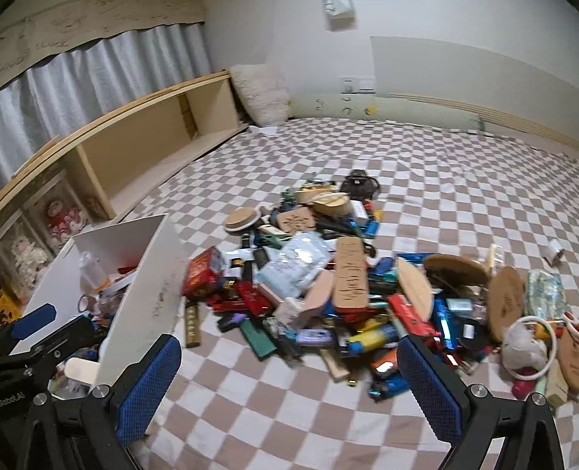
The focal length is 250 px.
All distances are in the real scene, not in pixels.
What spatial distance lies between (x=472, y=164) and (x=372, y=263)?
1.734 ft

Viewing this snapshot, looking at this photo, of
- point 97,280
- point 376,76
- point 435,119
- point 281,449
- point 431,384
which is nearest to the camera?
point 431,384

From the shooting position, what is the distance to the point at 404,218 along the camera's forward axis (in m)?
0.457

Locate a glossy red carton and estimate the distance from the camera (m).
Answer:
(202, 271), 0.383 m

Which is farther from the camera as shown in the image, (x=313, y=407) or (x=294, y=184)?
(x=294, y=184)

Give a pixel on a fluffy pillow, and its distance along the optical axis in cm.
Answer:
(261, 93), 96.5 cm

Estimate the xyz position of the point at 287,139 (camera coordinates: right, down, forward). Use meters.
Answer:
(-0.006, -0.350, 0.893)

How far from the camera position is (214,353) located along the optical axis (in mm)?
300

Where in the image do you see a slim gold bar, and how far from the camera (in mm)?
(192, 324), 332 mm

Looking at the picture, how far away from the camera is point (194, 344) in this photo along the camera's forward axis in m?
0.309

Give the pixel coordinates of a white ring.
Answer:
(534, 347)

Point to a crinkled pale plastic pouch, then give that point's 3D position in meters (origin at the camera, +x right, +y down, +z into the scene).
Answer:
(301, 260), at (0.016, 0.036, 0.356)

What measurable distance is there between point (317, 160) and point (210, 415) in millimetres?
677

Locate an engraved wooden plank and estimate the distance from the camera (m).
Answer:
(350, 279), 0.320 m

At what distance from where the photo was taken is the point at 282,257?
36.2 cm

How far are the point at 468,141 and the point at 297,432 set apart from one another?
39.53 inches

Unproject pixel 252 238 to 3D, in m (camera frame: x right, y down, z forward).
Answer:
(-0.072, 0.006, 0.499)

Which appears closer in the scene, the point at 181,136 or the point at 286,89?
the point at 181,136

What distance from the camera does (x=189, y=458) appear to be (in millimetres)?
181

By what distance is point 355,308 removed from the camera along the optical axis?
0.274 metres

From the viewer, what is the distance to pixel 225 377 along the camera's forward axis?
10.60 inches

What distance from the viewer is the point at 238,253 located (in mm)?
448

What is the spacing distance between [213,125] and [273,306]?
41.68 inches
